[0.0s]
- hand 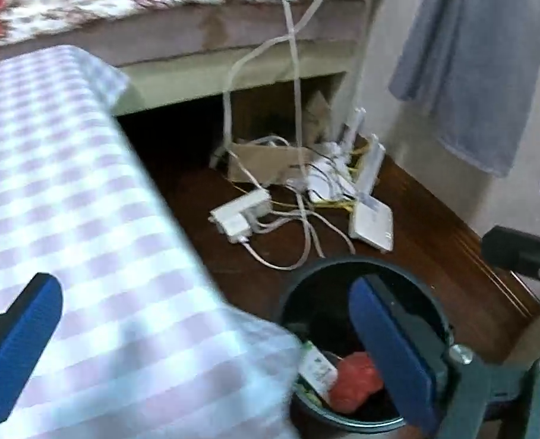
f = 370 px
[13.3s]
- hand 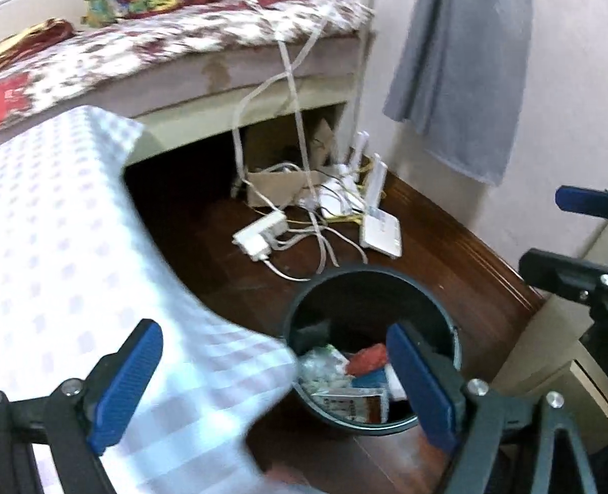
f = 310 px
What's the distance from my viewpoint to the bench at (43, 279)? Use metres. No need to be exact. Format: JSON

{"result_m": 0.15}

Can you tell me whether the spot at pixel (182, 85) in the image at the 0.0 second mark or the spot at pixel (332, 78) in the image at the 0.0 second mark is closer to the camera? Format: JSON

{"result": "spot at pixel (182, 85) in the image at the 0.0 second mark"}

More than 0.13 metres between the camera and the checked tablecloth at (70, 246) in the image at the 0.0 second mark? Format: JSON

{"result": true}

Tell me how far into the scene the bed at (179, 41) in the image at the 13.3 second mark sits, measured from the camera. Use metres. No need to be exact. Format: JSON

{"result_m": 0.44}

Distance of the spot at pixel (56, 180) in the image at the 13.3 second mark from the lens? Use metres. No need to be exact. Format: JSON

{"result_m": 0.23}

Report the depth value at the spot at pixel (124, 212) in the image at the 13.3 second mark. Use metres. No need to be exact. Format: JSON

{"result_m": 0.21}

